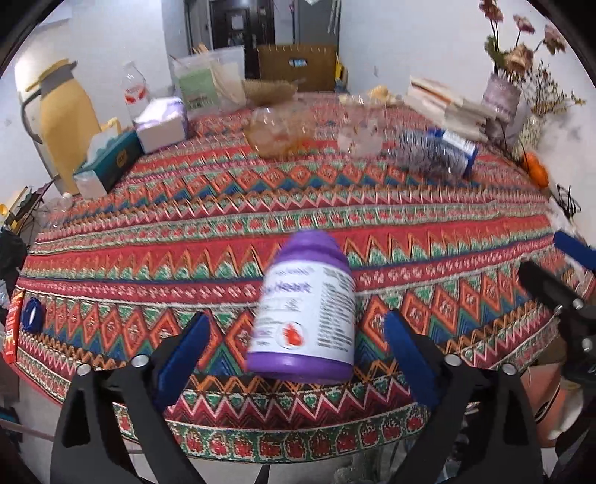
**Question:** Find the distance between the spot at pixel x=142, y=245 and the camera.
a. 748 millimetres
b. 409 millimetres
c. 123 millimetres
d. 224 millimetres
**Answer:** d

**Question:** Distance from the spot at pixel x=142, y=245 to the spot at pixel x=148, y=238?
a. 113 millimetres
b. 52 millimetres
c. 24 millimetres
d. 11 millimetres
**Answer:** d

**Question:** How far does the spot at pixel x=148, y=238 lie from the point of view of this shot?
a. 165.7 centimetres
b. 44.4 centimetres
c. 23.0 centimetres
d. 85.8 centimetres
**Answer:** c

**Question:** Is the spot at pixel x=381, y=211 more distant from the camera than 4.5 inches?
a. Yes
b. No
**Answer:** a

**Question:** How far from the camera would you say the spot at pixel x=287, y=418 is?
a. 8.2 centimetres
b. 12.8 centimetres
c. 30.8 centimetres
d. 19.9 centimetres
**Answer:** b

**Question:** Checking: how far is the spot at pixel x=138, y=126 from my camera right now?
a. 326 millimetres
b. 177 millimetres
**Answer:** a

